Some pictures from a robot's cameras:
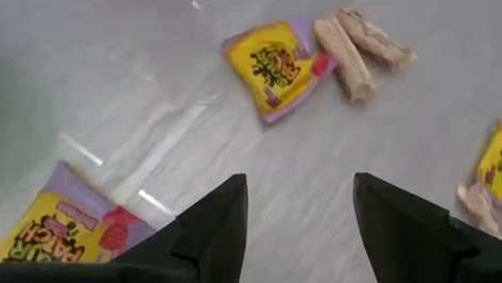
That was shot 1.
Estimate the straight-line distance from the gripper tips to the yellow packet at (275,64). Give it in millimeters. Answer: The distance from the fingertips to the yellow packet at (275,64) is 175 mm.
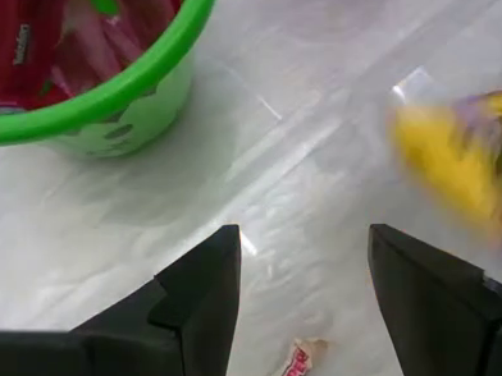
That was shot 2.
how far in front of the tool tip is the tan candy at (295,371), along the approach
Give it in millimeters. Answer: Measured along the approach axis, the fingertips are short of the tan candy at (295,371) by 87 mm.
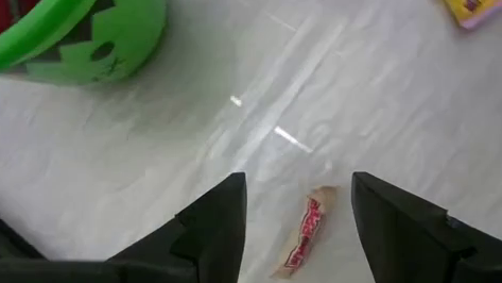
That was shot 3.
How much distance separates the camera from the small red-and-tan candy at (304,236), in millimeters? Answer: The camera sees the small red-and-tan candy at (304,236) at a depth of 225 mm.
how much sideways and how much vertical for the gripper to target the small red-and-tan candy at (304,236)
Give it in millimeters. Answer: In the wrist camera view, aligning the jaws with the small red-and-tan candy at (304,236) takes a move of 14 mm right and 85 mm down.
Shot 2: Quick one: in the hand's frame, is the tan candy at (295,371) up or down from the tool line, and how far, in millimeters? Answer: In the gripper's frame, the tan candy at (295,371) sits relative to its pointing line, up or down, at 129 mm down.
